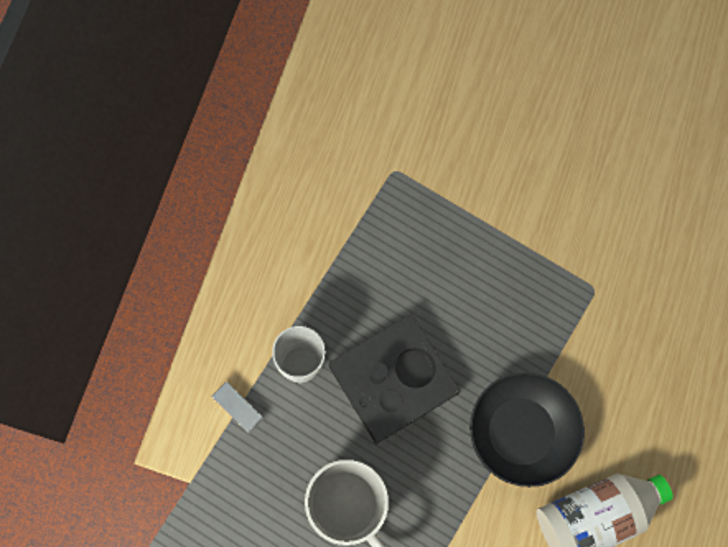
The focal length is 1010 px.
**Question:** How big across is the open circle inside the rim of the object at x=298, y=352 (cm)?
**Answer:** 5.2

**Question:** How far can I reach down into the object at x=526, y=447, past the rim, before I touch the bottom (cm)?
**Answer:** 3.0

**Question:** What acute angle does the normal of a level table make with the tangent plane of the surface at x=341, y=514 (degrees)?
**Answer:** 90

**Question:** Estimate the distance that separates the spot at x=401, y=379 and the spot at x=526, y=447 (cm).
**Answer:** 15.8

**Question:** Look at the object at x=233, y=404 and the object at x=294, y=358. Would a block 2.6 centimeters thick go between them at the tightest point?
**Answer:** Yes.

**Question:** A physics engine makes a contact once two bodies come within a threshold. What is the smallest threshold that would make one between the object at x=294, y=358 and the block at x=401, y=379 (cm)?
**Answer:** 0.8

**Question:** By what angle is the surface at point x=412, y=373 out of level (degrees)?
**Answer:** 0

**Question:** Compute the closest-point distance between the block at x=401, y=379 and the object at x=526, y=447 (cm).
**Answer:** 2.0

